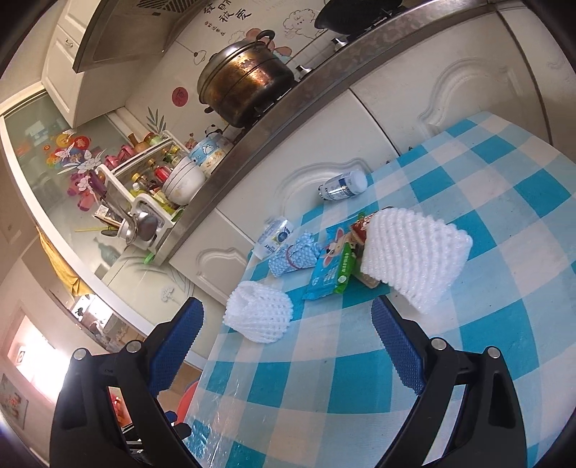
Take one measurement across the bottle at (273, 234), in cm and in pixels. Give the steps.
Real size ~ 9.7 cm
Edge pixels: (255, 256), (287, 219)
Size in the image = sqrt((287 - 255)**2 + (256 - 219)**2) = 49 px
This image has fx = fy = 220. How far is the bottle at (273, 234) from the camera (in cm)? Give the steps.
Depth = focal length * real size / size in the image = 220 * 9.7 / 49 = 43.6 cm
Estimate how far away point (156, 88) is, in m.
0.79
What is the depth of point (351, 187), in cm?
34.9
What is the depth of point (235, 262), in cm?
66.2
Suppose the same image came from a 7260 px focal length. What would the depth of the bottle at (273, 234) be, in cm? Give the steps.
Depth = focal length * real size / size in the image = 7260 * 9.7 / 49 = 1437.2 cm
